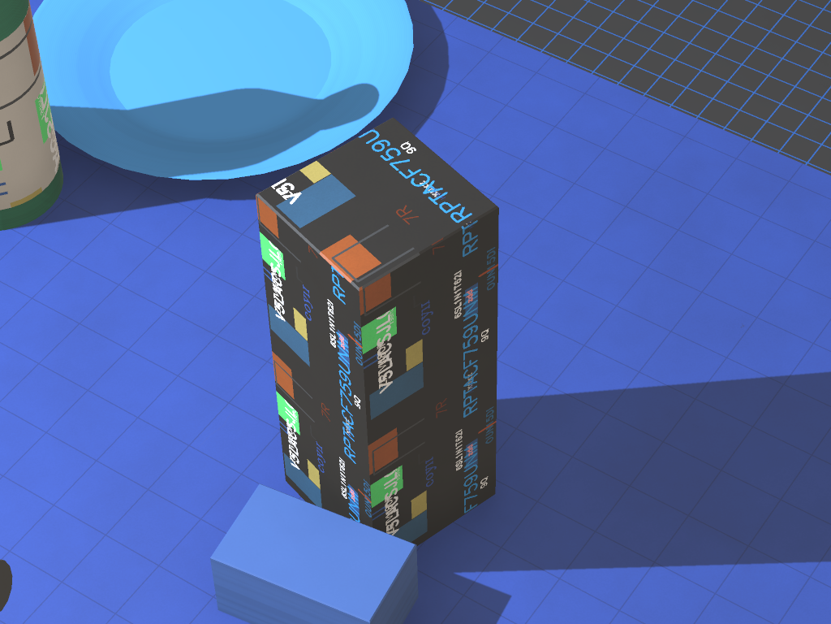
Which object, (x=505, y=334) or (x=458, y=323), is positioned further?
(x=505, y=334)

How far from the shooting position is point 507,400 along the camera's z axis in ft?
3.505

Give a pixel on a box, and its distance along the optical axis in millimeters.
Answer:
(384,332), 888 millimeters

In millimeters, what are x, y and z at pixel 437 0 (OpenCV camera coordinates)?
(22, -310, 2195)

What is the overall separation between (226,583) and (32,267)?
24.5cm

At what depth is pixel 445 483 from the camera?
0.993m

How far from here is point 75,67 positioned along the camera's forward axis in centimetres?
121.9

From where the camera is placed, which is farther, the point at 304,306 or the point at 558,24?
the point at 558,24

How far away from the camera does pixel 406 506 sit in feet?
3.225

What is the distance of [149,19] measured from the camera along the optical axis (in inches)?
49.39

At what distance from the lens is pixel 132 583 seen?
39.42 inches

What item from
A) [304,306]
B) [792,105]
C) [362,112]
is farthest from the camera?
[792,105]

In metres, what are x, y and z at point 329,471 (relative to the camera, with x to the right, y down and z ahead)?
(-0.038, 0.071, 0.983)

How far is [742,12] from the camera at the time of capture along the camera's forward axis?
2.173 meters

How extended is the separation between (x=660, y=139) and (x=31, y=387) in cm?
36.1

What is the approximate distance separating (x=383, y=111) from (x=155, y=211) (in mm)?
140

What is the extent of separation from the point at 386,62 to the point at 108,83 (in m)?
0.155

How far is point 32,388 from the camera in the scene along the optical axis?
1.079 meters
